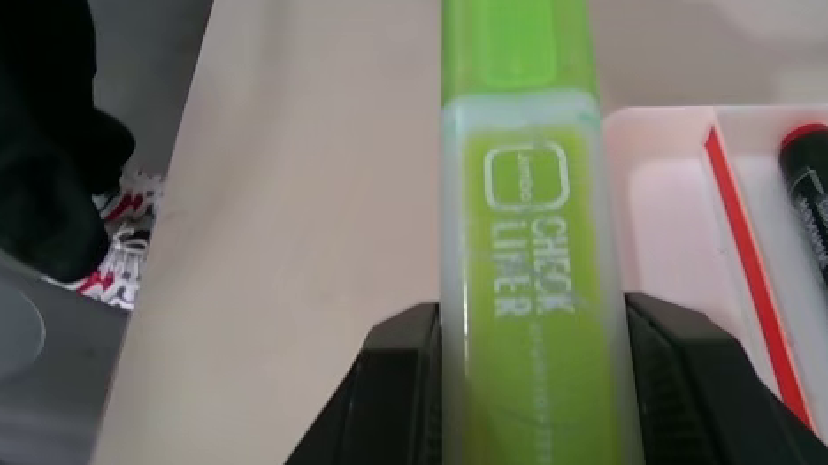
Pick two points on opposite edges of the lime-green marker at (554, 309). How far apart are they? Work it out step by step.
True size ≈ 2.3 cm
Endpoints: (443, 311), (623, 308)
Apparent size = √((623 - 443)² + (311 - 308)²) = 180 px
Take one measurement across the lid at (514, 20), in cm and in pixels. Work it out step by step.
True size ≈ 2.4 cm
Endpoints: (443, 24), (587, 16)
Apparent size = √((587 - 443)² + (24 - 16)²) = 144 px
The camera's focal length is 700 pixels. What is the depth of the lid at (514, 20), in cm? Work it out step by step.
Distance = focal length · true size / apparent size = 700 · 2.4 / 144 = 11.7 cm
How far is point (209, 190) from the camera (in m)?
0.223
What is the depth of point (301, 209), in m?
0.217
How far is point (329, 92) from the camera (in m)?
0.249
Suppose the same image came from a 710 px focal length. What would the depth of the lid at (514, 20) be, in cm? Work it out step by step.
Distance = focal length · true size / apparent size = 710 · 2.4 / 144 = 11.8 cm
